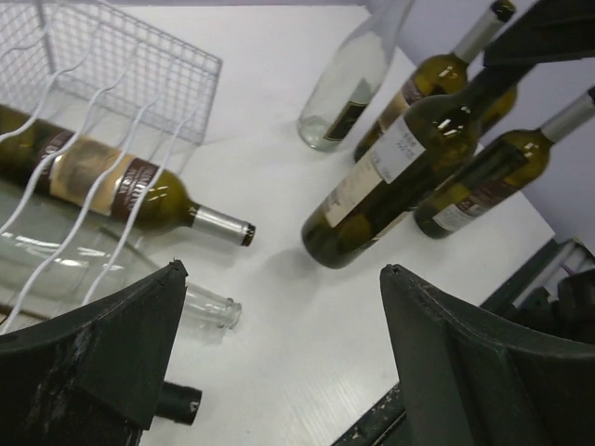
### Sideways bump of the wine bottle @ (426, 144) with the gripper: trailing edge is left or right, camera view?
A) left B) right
A

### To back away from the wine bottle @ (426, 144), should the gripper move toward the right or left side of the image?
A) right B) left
B

